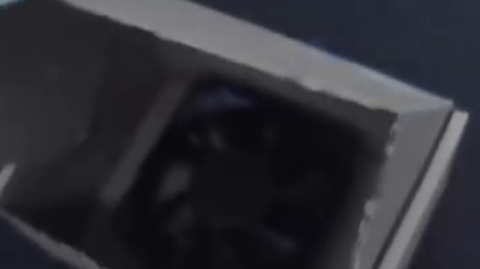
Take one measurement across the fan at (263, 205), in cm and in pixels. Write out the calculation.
Actual size: about 10.1 cm
Endpoints: (154, 151), (322, 235)
Apparent size = sqrt((322 - 154)^2 + (235 - 151)^2) = 188 px
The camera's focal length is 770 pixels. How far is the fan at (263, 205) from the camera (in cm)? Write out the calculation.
Depth = focal length * actual size / apparent size = 770 * 10.1 / 188 = 41.4 cm
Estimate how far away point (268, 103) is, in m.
0.404
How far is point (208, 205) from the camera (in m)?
0.390
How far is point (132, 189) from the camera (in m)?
0.401
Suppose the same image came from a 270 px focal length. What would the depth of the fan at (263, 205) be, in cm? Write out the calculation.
Depth = focal length * actual size / apparent size = 270 * 10.1 / 188 = 14.5 cm
